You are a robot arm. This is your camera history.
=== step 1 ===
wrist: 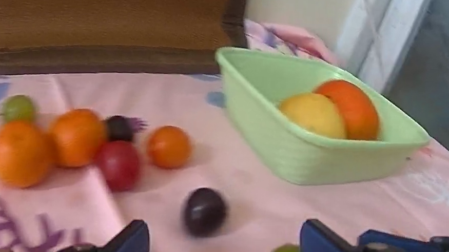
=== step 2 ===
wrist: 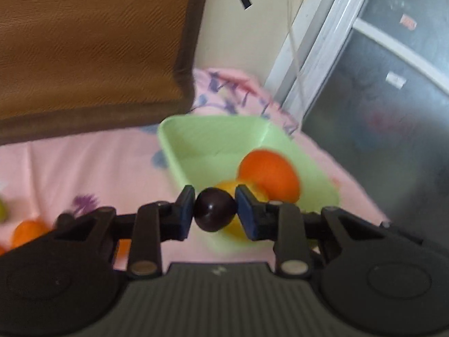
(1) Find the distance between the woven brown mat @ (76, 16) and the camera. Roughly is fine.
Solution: Roughly 0.26 meters
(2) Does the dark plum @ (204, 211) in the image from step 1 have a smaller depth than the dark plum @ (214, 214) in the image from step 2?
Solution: No
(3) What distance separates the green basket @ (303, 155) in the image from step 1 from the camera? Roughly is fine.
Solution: Roughly 0.26 meters
